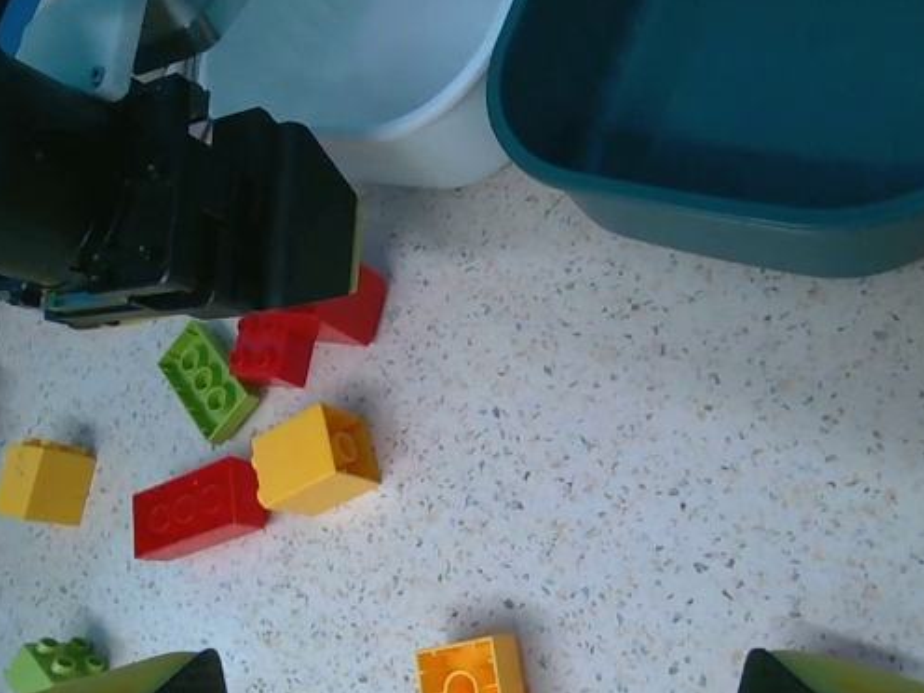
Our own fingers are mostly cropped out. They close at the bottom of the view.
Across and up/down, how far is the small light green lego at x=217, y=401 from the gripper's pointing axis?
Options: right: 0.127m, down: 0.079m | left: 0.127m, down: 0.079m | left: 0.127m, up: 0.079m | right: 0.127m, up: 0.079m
left: 0.127m, down: 0.079m
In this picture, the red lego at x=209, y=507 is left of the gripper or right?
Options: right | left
left
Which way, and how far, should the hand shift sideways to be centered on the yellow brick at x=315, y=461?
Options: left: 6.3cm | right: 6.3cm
left: 6.3cm
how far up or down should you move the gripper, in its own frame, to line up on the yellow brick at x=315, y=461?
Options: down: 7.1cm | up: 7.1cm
down: 7.1cm
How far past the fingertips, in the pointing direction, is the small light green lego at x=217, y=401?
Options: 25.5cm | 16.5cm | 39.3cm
25.5cm
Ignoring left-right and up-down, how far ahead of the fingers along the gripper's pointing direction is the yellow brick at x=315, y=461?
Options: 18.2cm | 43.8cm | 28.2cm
18.2cm
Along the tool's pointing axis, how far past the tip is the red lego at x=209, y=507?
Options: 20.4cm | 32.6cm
20.4cm
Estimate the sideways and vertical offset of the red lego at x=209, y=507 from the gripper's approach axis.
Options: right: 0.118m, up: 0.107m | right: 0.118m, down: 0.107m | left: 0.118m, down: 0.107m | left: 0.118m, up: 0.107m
left: 0.118m, down: 0.107m
